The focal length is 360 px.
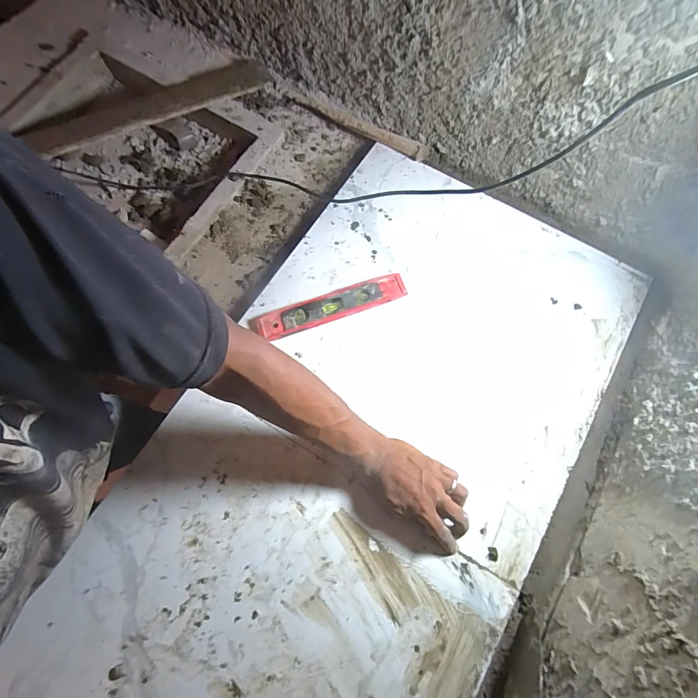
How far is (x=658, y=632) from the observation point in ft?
0.985

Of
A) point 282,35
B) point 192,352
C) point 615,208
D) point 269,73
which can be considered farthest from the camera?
point 269,73

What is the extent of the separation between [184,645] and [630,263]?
2.675 ft

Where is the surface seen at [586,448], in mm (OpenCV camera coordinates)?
(322, 135, 490)

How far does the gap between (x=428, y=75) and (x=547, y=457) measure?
1.851 ft

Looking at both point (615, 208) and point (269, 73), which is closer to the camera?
point (615, 208)

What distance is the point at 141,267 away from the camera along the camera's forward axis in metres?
0.223

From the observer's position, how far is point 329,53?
58.3cm

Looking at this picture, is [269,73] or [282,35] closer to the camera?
[282,35]

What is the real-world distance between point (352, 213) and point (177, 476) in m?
0.465

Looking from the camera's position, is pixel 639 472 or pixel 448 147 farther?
pixel 448 147

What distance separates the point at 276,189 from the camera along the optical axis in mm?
620

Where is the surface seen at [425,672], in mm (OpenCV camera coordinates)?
(87, 368, 411)

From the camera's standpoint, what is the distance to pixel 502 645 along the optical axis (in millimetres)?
428

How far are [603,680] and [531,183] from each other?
0.621m

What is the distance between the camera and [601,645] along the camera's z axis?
34.1cm

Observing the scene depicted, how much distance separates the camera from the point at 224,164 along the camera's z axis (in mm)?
689

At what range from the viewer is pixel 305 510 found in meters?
0.462

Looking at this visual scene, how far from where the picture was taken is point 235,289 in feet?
1.898

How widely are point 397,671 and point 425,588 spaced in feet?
0.295

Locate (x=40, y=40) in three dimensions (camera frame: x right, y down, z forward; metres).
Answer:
(-0.593, -0.593, 0.694)

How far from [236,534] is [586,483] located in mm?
458

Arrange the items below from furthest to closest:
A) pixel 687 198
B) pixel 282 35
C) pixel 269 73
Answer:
pixel 269 73 → pixel 282 35 → pixel 687 198
